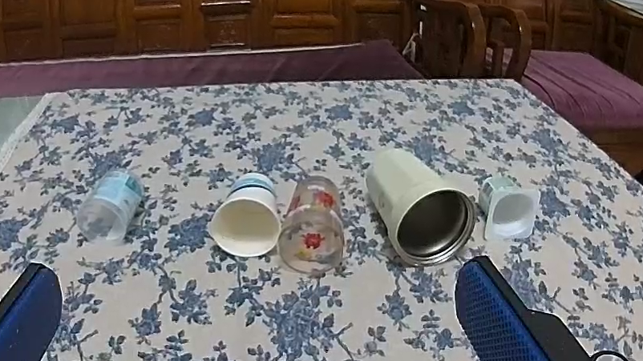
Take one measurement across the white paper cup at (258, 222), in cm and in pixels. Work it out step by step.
Physical size ~ 6.5 cm
Edges: (225, 201), (278, 235)
Size in pixels = sqrt((278 - 225)**2 + (235 - 201)**2) = 63 px
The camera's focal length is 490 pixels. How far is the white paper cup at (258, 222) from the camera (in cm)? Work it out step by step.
Distance = focal length * physical size / size in pixels = 490 * 6.5 / 63 = 50.6 cm
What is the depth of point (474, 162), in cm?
66.8
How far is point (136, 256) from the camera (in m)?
0.506
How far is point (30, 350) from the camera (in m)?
0.094
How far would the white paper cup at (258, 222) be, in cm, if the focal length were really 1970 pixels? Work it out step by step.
Distance = focal length * physical size / size in pixels = 1970 * 6.5 / 63 = 203.3 cm
